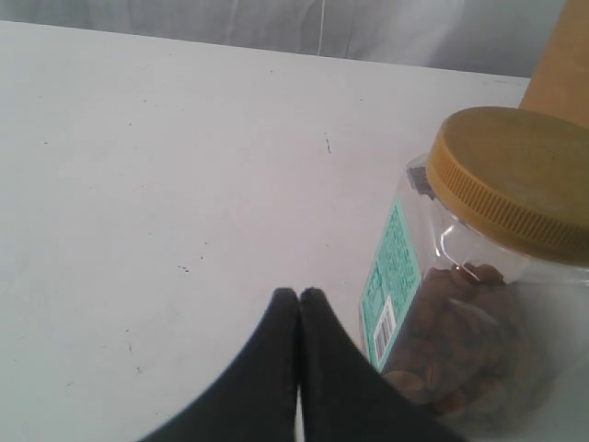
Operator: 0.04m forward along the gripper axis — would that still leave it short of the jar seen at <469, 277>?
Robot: yes
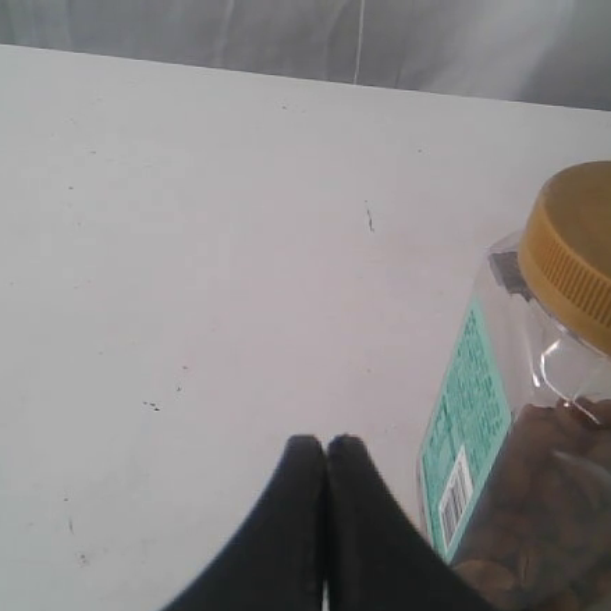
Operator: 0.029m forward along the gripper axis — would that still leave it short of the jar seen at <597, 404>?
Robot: yes
